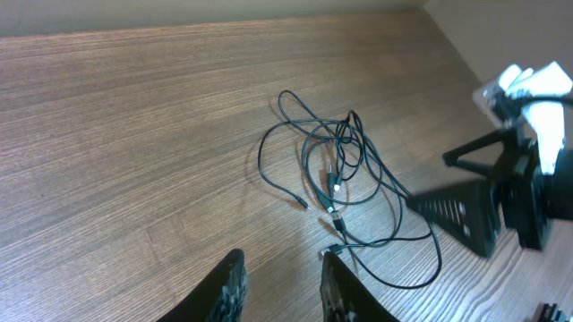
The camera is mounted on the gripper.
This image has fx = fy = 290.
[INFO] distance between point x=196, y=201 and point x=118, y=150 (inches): 4.3
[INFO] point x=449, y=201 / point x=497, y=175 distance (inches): 1.6
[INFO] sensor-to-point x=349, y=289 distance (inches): 2.6
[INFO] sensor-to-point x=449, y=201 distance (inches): 9.5
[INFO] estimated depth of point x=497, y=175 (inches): 8.6
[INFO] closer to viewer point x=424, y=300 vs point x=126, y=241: point x=126, y=241
